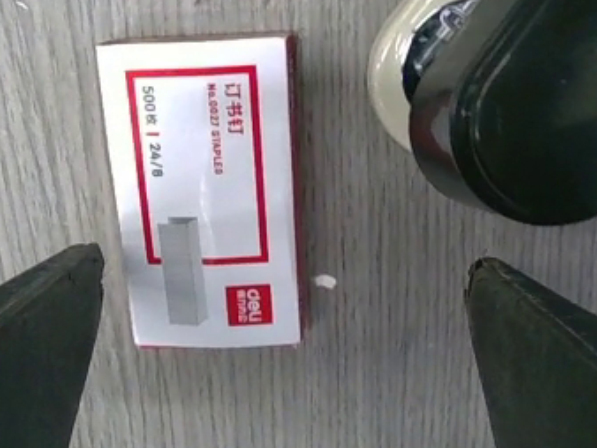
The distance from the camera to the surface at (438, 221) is 16 centimeters.
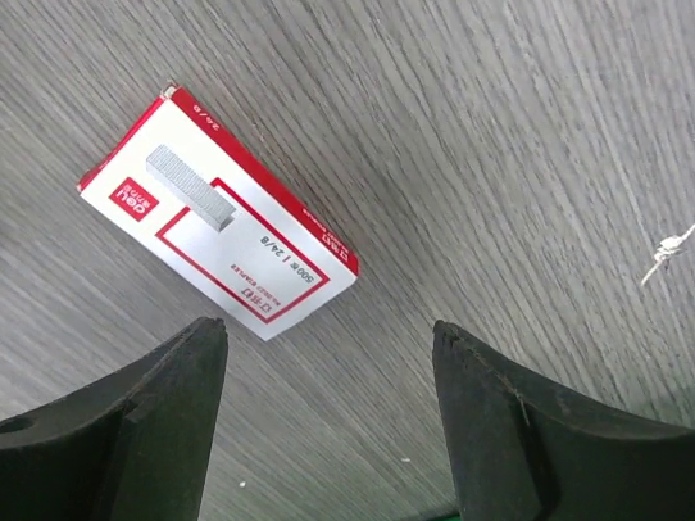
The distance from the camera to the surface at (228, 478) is 22 centimeters.
